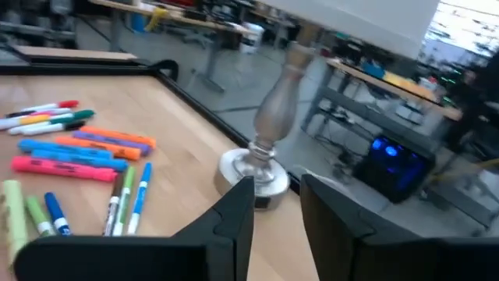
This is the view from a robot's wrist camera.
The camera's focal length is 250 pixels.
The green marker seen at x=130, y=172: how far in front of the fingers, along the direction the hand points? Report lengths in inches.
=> 9.4 inches
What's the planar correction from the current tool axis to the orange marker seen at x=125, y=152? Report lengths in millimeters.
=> left: 214 millimeters and down: 103 millimeters
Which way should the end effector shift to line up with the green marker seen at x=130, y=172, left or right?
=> left
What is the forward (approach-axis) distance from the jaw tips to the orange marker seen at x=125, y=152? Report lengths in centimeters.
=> 27.6 centimeters
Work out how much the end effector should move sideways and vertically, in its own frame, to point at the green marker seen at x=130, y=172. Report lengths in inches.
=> left: 7.6 inches and down: 4.7 inches
